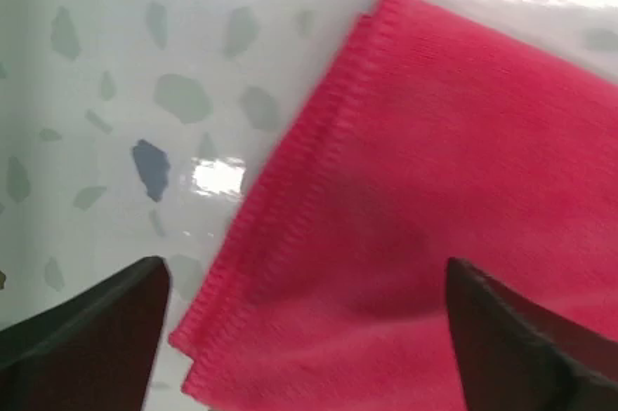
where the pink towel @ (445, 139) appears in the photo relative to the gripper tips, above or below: above
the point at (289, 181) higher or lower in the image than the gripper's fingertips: higher
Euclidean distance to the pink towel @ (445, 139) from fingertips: 59mm
